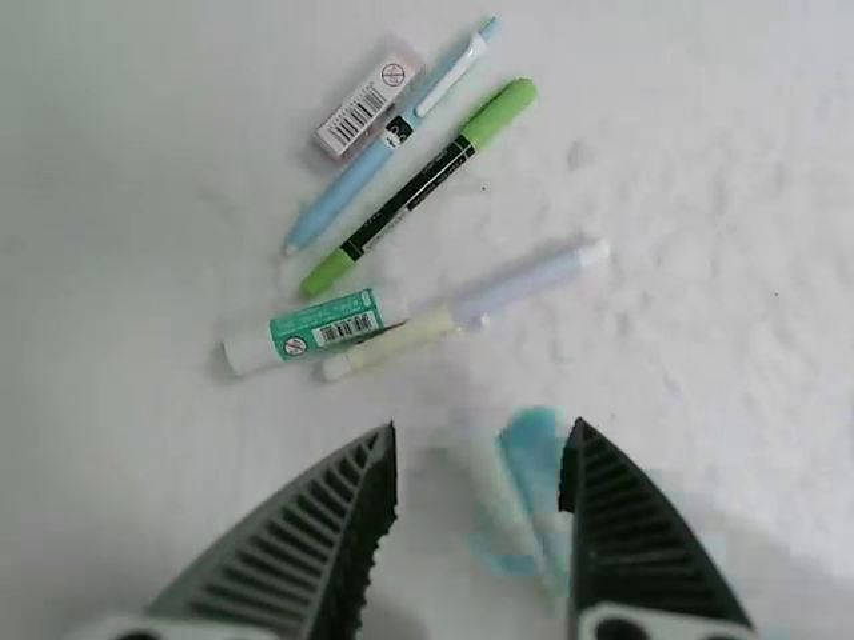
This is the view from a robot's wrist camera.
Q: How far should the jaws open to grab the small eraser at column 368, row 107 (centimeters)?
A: 2.0 centimeters
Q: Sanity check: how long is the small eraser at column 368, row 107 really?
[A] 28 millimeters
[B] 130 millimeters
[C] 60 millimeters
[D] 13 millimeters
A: C
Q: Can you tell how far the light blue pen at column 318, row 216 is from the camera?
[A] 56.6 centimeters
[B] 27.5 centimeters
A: B
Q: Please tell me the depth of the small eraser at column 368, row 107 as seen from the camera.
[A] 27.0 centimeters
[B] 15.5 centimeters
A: A
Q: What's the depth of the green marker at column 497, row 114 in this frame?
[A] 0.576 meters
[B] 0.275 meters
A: B
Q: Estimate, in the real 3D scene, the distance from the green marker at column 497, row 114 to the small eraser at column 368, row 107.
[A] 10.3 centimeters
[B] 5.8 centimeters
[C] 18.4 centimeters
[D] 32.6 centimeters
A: B
